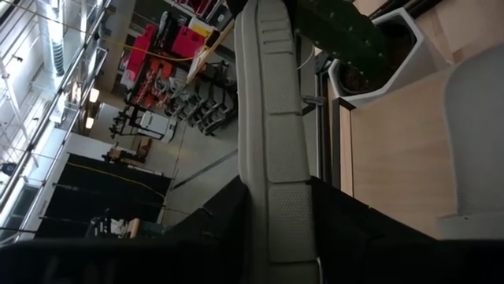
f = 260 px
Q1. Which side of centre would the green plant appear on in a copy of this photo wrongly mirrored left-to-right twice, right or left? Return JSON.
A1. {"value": "right"}

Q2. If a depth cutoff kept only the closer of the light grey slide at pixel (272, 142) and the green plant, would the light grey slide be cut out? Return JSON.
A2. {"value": "no"}

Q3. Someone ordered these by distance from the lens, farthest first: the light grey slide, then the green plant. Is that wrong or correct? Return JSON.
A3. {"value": "wrong"}

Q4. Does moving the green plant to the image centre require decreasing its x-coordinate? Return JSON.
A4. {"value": "yes"}

